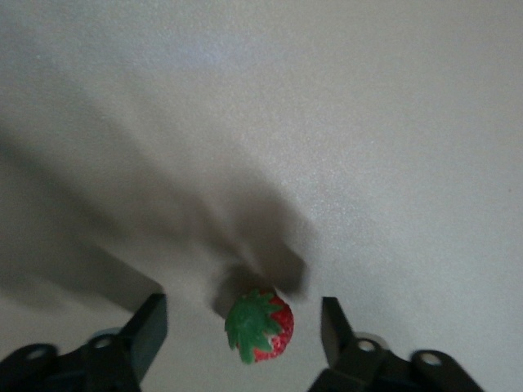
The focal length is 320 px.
how far left or right do the fingers have to go to be in line with the table berry
(Unit: cm) 0.9cm to the right, approximately.
